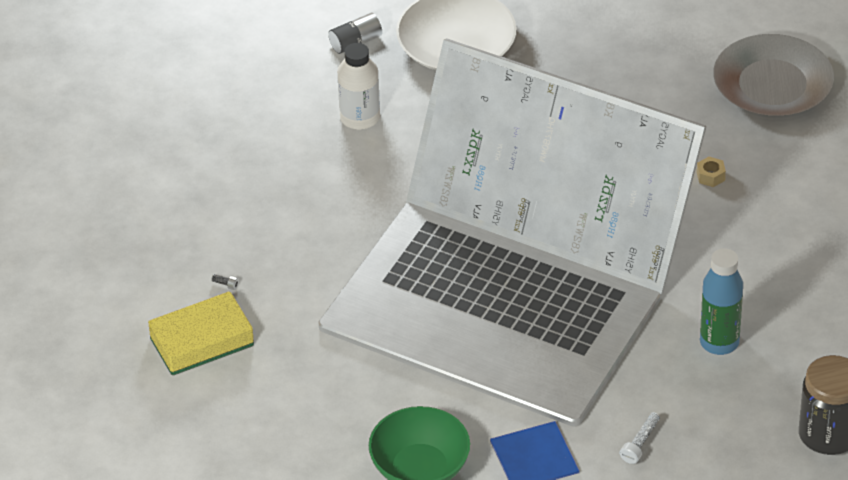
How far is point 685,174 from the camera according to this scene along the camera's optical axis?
12.023 ft

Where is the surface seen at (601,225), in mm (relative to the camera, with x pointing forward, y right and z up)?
(3721, 208, 17)

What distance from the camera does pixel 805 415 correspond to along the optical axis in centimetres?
351.8

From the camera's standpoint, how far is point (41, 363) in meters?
3.67

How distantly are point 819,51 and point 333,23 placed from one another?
61.8 centimetres

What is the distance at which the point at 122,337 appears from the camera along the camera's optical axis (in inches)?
145.45

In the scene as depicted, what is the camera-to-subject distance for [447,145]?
12.413ft

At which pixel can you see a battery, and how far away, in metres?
(355, 32), 4.011 metres

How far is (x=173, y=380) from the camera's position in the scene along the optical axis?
3646 millimetres

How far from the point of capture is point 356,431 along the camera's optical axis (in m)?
3.59

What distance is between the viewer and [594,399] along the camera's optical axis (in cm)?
360.2

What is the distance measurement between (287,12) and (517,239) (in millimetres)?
514

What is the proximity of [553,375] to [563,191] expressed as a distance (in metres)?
0.24

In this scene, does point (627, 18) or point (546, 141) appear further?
point (627, 18)

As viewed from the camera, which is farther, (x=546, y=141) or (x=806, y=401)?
(x=546, y=141)

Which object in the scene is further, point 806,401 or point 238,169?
point 238,169

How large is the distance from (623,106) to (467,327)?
12.32 inches

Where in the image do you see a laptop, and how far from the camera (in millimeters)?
[524, 235], 3765 millimeters

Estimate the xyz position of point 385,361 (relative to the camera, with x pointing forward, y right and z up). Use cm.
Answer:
(365.9, -4.4, -14.0)
